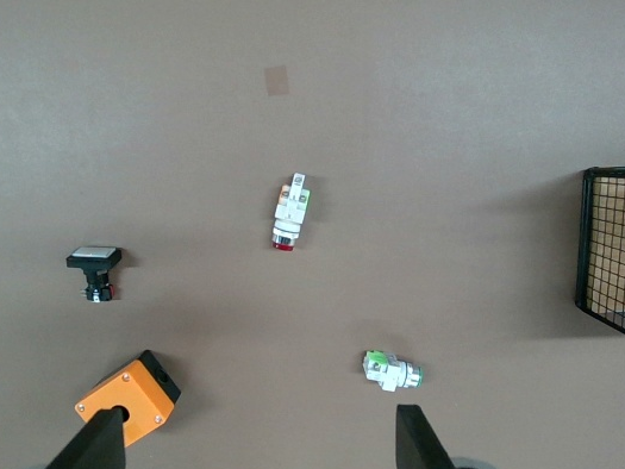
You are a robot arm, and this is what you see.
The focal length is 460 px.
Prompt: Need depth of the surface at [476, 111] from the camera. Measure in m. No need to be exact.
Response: about 0.50 m

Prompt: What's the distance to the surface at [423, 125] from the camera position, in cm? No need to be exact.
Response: about 50 cm

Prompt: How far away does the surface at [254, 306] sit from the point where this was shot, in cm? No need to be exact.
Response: about 53 cm

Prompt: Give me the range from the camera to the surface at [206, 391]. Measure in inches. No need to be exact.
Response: about 22 in

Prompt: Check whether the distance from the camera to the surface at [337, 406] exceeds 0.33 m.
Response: yes

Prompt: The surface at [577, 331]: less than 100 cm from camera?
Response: yes

